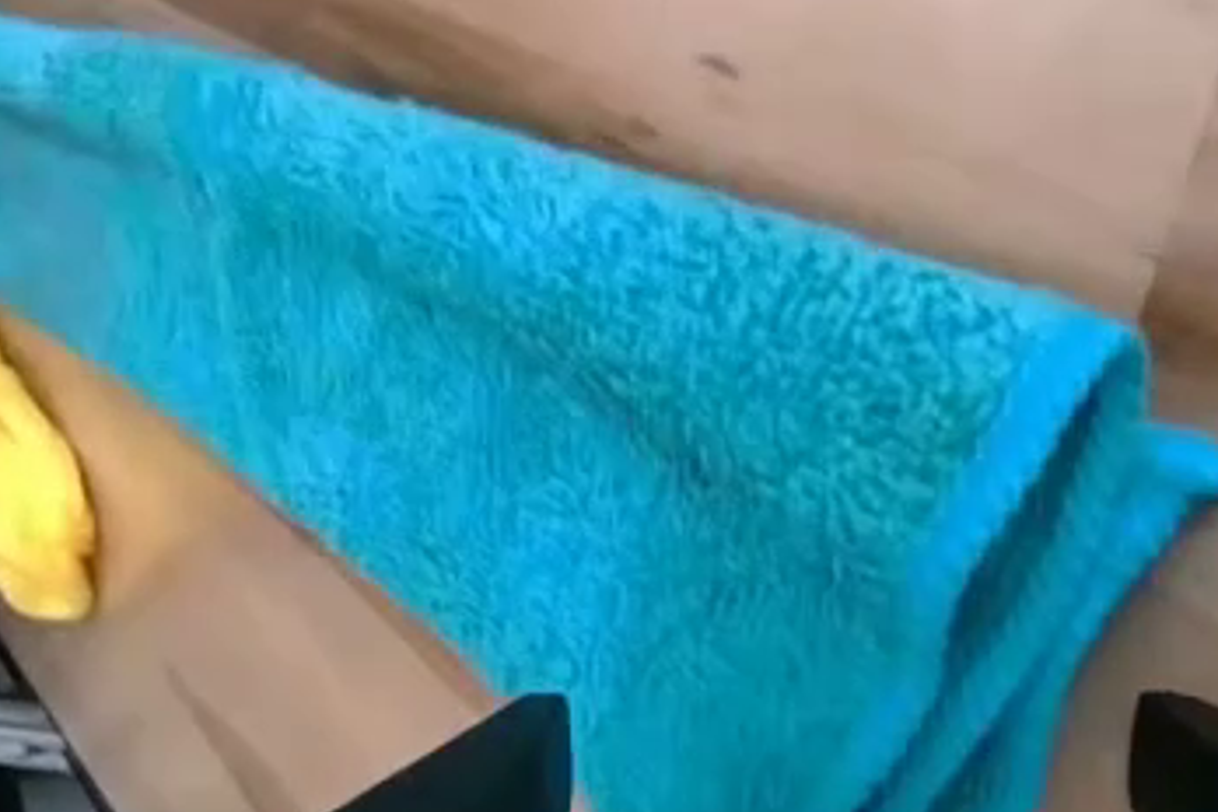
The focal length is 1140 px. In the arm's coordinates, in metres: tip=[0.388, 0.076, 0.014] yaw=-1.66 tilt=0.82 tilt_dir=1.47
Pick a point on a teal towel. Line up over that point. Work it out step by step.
Teal towel: pixel (750, 470)
Where the gripper would land: (873, 742)
Offset right in the image: about -0.015 m
Offset up in the image: about 0.025 m
Image right, in the arm's axes = (cos(yaw), sin(yaw)) = (cos(-1.66), sin(-1.66)) = (-0.089, -0.996)
Image up, in the arm's axes = (-sin(yaw), cos(yaw)) = (0.996, -0.089)
Move = offset right * image right + offset up * image up = -0.015 * (-0.089, -0.996) + 0.025 * (0.996, -0.089) = (0.026, 0.013) m
Target = tip + move = (0.388, 0.076) + (0.026, 0.013) = (0.414, 0.089) m
Length of the move = sqrt(0.026^2 + 0.013^2) = 0.029 m
Lined up before moving (within 0.02 m)? 0.029 >= 0.02, so no
